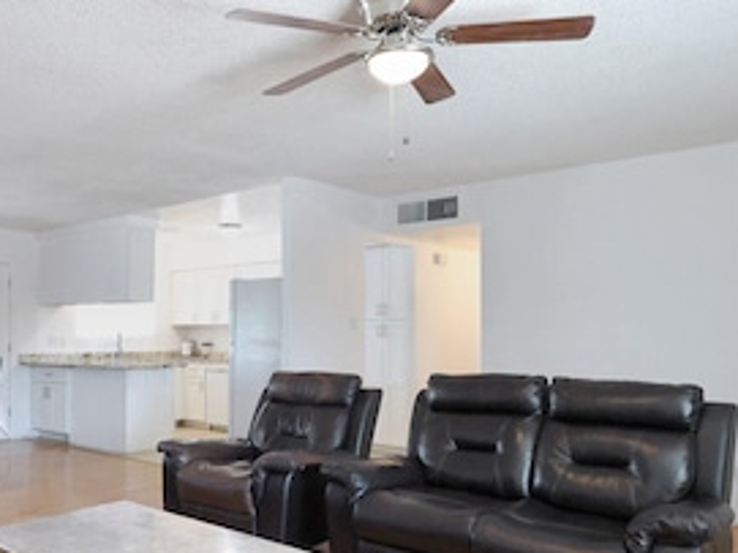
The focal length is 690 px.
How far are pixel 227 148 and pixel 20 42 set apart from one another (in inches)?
72.7

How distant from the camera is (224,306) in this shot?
8.35m

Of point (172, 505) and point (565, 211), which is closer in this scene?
point (172, 505)

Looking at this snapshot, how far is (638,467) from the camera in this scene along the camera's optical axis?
2.96m

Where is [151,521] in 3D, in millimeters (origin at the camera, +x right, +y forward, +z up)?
(-820, 2414, -913)

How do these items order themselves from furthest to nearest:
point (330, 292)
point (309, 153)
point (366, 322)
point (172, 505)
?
point (366, 322) → point (330, 292) → point (309, 153) → point (172, 505)

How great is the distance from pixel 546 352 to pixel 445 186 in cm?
158

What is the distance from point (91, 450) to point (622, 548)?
5.56 m

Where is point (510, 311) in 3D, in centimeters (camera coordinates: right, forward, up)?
(105, 565, -30)

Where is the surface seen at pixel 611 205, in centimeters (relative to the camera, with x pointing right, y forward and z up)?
(166, 528, 48)

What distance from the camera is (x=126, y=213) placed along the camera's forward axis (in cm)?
678

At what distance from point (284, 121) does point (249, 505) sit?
2153 millimetres

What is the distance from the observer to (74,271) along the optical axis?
7286 millimetres

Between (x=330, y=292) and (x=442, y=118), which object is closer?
(x=442, y=118)

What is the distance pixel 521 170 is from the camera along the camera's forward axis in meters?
5.45

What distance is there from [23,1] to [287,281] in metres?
3.16

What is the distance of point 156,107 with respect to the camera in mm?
3687

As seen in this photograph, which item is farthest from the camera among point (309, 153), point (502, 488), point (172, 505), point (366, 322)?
point (366, 322)

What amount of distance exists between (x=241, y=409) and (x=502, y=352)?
2287 millimetres

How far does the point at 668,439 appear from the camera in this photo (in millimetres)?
2987

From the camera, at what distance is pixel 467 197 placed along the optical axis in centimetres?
592

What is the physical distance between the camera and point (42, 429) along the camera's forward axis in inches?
287
